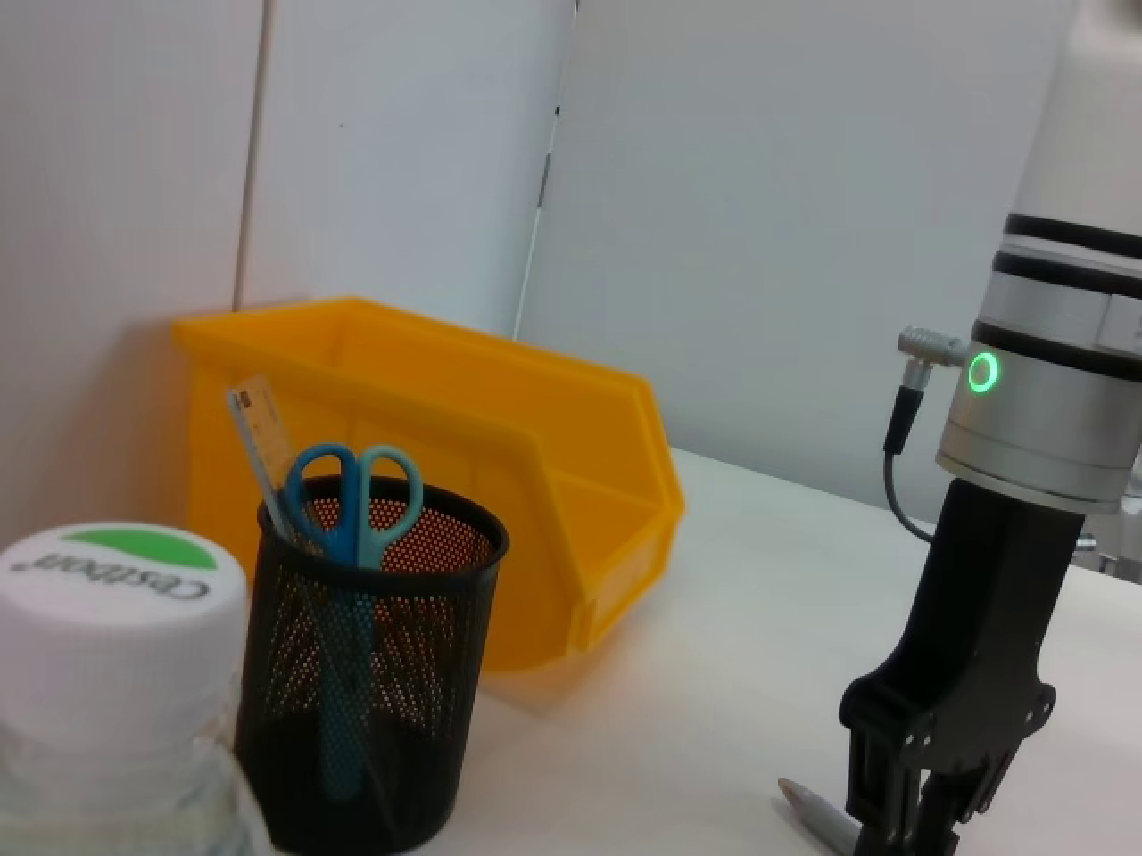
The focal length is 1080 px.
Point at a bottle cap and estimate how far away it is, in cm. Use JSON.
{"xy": [120, 614], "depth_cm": 13.7}
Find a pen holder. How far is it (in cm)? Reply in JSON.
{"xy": [363, 655], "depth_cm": 33.4}
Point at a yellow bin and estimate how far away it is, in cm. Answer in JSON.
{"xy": [402, 391], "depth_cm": 45.6}
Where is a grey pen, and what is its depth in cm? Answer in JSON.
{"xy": [827, 821], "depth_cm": 40.7}
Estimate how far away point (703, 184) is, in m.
0.877
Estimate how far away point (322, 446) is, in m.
0.375
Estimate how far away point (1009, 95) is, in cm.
78.6
